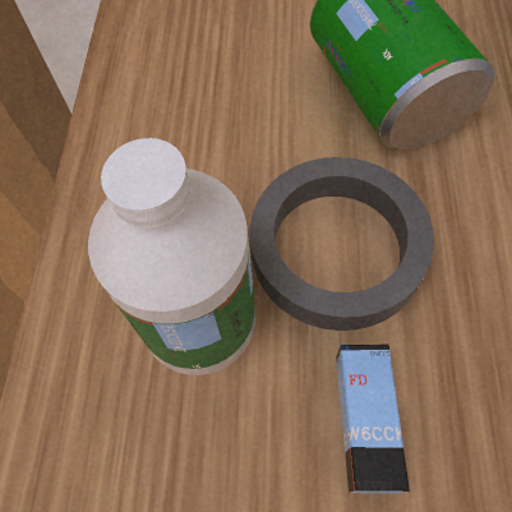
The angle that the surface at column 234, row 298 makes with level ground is 90 degrees.
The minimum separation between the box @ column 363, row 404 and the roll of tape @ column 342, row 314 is 1.5 centimetres.
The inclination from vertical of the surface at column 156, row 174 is 90 degrees.
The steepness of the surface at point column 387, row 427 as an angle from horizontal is 0 degrees.
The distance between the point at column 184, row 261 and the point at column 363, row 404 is 12.9 centimetres.
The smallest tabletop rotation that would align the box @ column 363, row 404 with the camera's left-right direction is 89 degrees.
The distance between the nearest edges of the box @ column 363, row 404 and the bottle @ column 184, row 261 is 4.8 centimetres.
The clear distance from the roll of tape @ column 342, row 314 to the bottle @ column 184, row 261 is 0.8 centimetres.
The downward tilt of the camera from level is 65 degrees.
